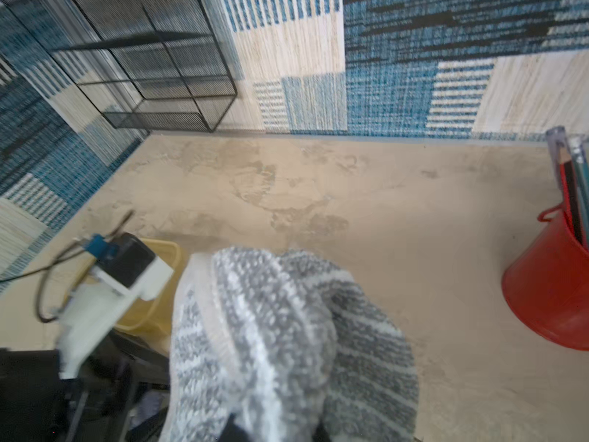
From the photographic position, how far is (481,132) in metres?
0.450

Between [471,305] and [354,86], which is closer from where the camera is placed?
[471,305]

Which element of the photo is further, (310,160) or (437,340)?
(310,160)

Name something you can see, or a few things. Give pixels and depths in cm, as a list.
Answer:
- red pencil cup [564, 299]: 22.7 cm

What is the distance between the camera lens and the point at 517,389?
0.250m

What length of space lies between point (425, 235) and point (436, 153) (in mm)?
158

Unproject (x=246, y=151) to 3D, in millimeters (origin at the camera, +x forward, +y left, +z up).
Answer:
(555, 111, 146)

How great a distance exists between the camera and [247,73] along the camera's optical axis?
516 mm

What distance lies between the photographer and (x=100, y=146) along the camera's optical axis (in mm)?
662

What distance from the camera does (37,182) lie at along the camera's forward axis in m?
0.548

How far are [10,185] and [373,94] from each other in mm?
801

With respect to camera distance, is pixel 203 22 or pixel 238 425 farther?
pixel 203 22

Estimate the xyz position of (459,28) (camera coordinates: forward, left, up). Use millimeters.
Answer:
(363, -226, 248)

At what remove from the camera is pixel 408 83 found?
0.434 metres

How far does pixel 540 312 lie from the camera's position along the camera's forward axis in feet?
0.835

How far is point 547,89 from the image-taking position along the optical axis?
37.9 centimetres

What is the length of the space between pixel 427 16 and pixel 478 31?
0.069 metres

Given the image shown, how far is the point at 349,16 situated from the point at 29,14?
0.687 meters
